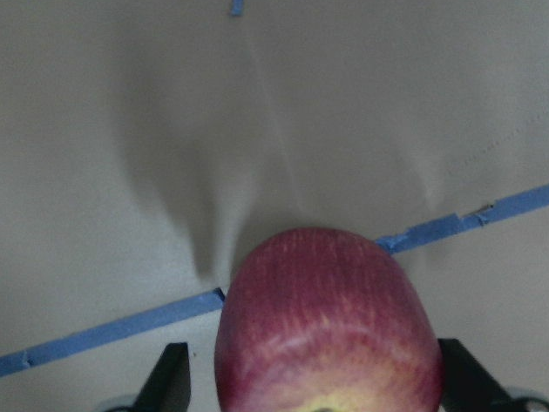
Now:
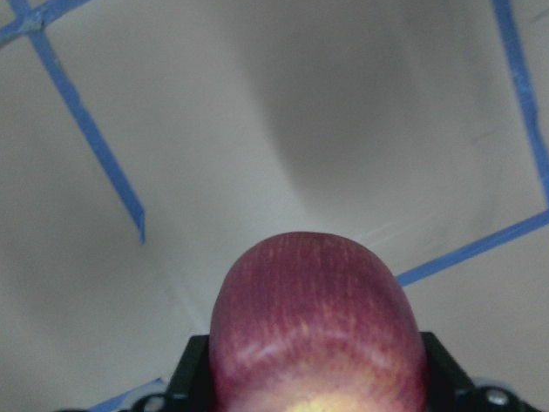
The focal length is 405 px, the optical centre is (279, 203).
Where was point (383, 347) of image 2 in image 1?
moved
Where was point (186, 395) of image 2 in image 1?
on the gripper
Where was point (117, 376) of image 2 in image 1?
[141, 286]
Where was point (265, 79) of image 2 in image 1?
out of view
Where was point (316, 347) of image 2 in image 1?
moved
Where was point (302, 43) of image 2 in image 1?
out of view
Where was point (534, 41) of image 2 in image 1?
out of view
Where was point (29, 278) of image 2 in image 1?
out of view
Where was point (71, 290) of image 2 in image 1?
[76, 109]
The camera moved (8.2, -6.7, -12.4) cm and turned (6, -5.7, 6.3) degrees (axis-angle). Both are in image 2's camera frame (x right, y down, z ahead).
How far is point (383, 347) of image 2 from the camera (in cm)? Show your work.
In image 1: it moved, so can't triangulate
Depth ≈ 11.9 cm
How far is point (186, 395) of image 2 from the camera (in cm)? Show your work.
In image 1: it moves with the camera, so can't triangulate
Depth ≈ 11.3 cm
